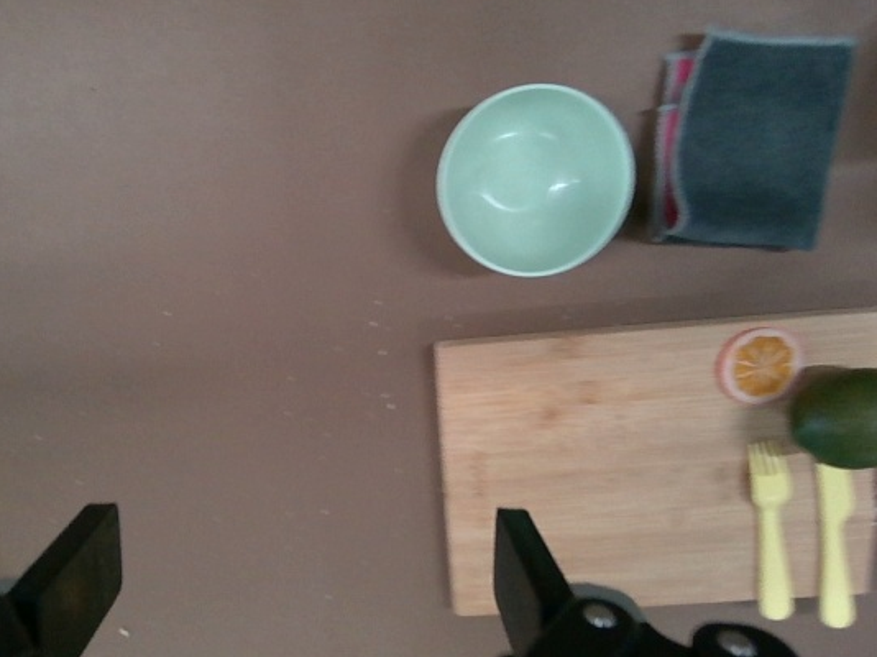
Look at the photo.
From the middle of the image, which direction, left or right, should a sideways sweep go so that it meets the avocado on its way to the border?
Answer:
Right
From the camera's own point of view, is the avocado toward its right or left?
Answer:
Right
